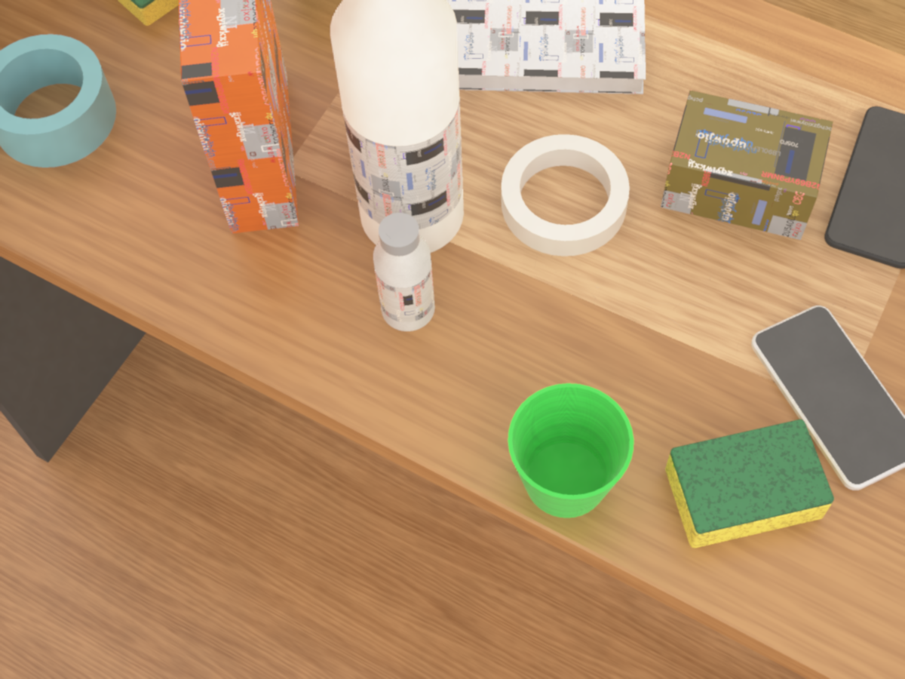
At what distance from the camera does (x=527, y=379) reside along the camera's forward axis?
104.4cm

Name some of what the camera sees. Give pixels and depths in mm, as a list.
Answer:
- sponge [748, 483]: 958 mm

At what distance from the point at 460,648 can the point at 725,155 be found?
2.751ft

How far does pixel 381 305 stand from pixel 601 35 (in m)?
0.331

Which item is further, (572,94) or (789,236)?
(572,94)

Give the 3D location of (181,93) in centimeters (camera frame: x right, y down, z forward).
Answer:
(-24.4, -22.1, 118.5)

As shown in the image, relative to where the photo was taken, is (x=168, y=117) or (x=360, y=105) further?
(x=168, y=117)

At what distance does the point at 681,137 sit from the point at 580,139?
93mm

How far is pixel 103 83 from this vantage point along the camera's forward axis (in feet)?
3.741

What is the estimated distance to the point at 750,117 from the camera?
1076 millimetres

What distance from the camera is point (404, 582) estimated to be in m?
1.709

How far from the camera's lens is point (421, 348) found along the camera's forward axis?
1.059 m

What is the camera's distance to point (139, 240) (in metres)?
1.114

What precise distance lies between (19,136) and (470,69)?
39.0 cm

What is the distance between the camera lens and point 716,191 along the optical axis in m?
1.071

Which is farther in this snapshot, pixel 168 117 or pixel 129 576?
pixel 129 576

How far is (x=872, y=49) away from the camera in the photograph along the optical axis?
3.892ft

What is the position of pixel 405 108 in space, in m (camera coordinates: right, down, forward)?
(-0.033, -0.162, 0.923)
